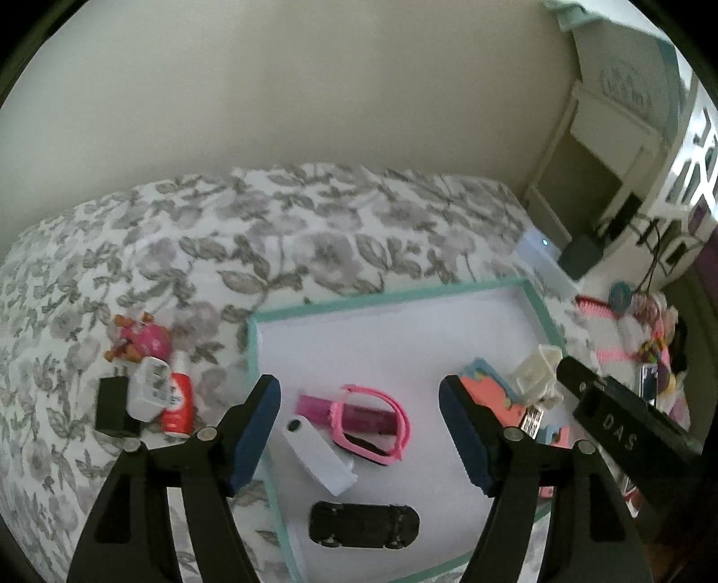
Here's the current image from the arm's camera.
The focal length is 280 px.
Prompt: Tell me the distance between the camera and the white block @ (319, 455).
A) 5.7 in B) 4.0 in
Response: A

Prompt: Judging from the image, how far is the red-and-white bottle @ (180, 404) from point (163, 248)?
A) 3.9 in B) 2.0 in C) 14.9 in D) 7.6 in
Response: D

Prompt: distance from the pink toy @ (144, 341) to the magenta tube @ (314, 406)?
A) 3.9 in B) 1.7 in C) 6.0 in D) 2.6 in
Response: C

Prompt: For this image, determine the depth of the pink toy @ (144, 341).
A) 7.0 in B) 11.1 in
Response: A

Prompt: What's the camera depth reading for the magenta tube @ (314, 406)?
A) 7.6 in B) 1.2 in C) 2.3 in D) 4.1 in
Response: A

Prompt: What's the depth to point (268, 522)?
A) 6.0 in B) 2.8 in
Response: A

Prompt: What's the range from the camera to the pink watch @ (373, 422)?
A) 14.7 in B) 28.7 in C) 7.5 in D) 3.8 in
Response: C

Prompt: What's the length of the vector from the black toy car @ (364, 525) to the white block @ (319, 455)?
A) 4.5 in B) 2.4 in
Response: B

